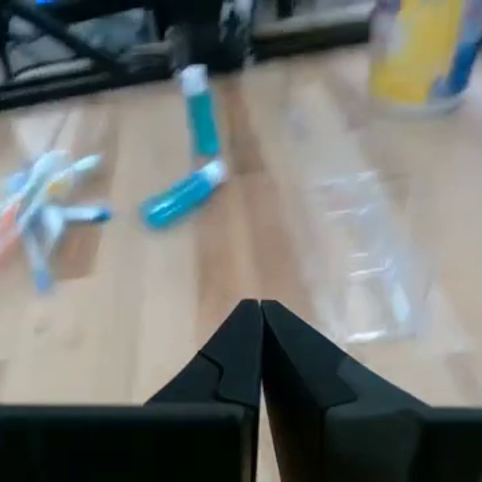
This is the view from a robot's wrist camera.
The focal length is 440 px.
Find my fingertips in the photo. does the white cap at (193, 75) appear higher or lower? higher
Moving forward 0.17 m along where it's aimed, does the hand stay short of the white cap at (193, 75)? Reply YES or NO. YES
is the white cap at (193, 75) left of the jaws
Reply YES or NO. YES
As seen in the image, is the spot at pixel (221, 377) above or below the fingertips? below
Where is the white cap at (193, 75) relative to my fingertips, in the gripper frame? 0.035 m left / 0.059 m up / 0.363 m forward
